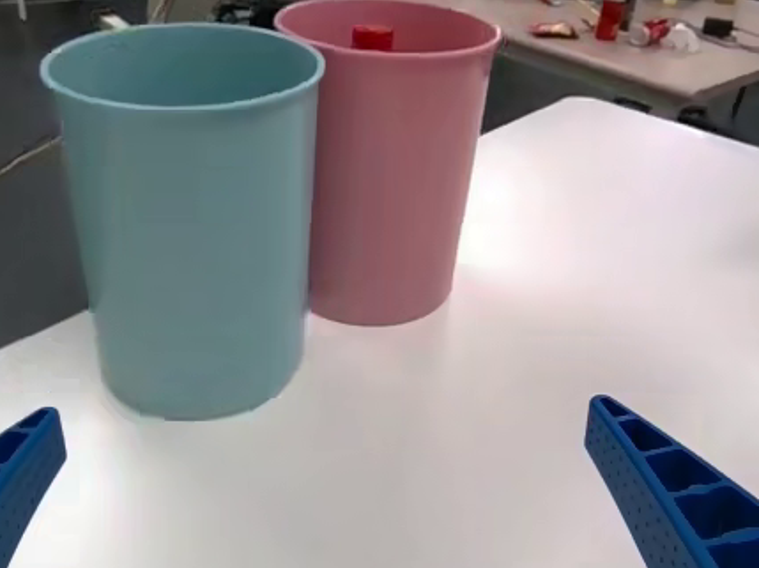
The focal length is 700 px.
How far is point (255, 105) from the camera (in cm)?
35.9
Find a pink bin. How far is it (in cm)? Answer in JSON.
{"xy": [393, 163], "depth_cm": 48.1}
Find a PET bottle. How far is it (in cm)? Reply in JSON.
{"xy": [370, 34], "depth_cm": 51.8}
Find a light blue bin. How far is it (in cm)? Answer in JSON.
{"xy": [183, 214], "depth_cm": 37.7}
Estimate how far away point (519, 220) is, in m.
0.72
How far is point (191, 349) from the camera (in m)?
0.43
